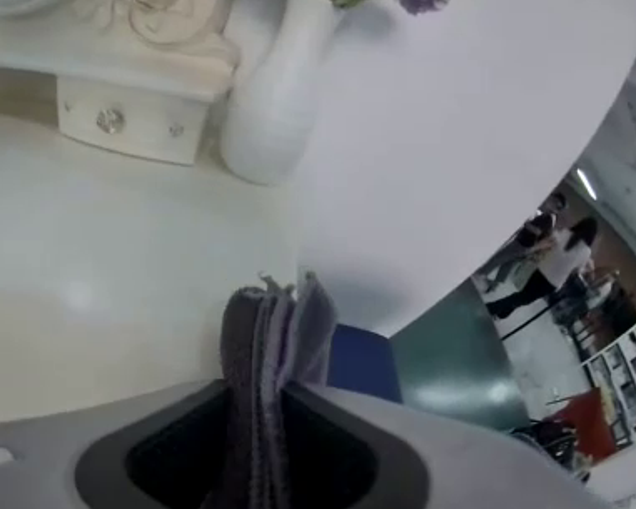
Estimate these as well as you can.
> Which is closer: the folded dark grey cloth seen at [271, 346], the low drawer shelf seen at [112, 112]?
the folded dark grey cloth
> What's the depth to the surface at [379, 249] in millimetres? No need to be exact.
526 mm
> Let me know the depth of the surface at [321, 342]. Report lengths in millimetres. No need to be exact.
117 mm
> For the surface at [454, 75] and the surface at [137, 259], which is farther from the camera?
the surface at [454, 75]
> Let me know the depth of the surface at [363, 45]. Report lengths in millimetres. No need to be exact.
280 mm
> Does the camera see the surface at [379, 289] at a greater distance than the surface at [321, 257]?
yep
> how far away is the folded dark grey cloth seen at [271, 346] from the low drawer shelf seen at [112, 112]
Report lengths in millimetres. No need to be exact.
259 mm
